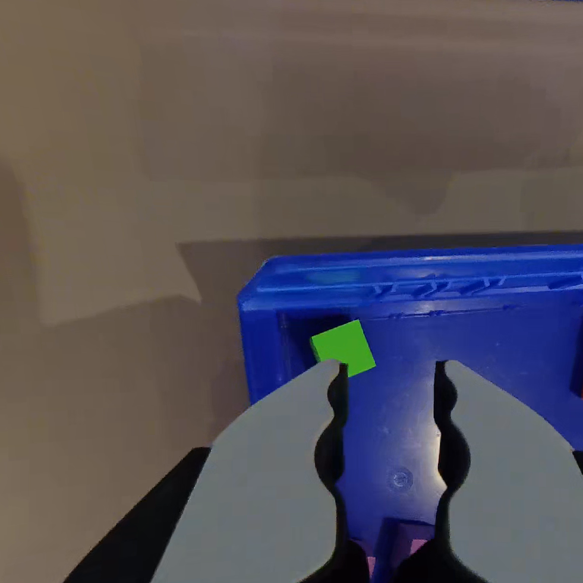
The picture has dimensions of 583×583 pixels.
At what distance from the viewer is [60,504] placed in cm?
24.4

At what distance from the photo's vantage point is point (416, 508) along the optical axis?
0.247 m

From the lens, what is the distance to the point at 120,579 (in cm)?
6.8

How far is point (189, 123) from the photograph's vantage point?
0.898 ft

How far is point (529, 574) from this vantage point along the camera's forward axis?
0.186 feet

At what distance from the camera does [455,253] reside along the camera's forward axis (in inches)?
6.52

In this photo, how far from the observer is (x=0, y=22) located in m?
0.275

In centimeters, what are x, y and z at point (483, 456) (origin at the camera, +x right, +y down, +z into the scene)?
(3.7, 3.1, 8.2)

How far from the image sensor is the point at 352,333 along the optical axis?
0.772 ft

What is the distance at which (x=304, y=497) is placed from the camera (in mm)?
79
